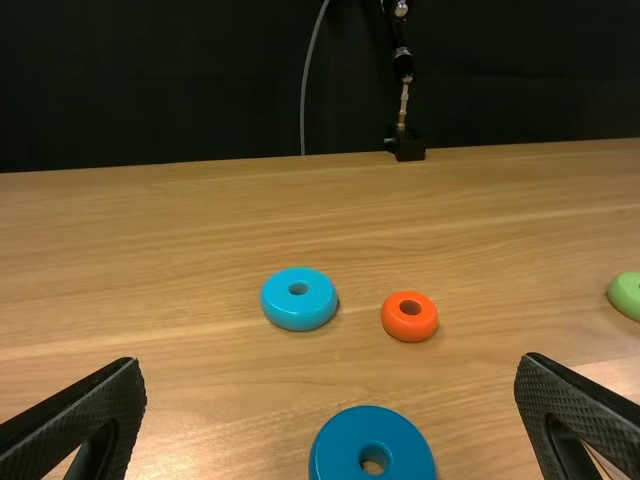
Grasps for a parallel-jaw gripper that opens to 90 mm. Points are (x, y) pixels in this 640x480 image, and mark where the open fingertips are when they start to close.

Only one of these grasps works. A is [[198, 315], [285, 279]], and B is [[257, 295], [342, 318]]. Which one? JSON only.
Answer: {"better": "B", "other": "finger_hits_object"}

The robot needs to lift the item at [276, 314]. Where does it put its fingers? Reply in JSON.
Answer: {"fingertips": [[248, 306], [349, 303]]}

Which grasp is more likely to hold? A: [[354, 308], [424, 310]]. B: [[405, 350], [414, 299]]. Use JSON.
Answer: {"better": "B", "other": "finger_hits_object"}

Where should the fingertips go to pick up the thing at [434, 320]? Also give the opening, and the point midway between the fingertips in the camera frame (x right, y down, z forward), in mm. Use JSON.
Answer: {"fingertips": [[366, 313], [450, 331]], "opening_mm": 64, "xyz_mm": [65, 66, 304]}

